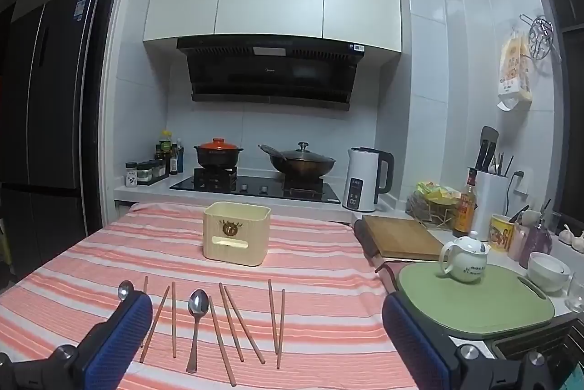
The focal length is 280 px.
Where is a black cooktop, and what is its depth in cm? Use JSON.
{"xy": [224, 183], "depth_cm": 133.0}
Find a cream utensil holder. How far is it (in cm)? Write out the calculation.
Position in the image: (234, 228)
Endpoints: (203, 230), (268, 236)
Apparent size = sqrt((268 - 203)^2 + (236 - 230)^2) = 65 px
Actual size: about 16.6 cm
Depth = focal length * actual size / apparent size = 280 * 16.6 / 65 = 71.5 cm
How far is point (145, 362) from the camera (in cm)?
35.1
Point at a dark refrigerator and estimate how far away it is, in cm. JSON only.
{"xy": [39, 107], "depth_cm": 100.2}
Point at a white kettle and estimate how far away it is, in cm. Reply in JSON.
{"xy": [362, 189], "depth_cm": 102.2}
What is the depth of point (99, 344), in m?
0.072
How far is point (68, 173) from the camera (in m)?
1.069
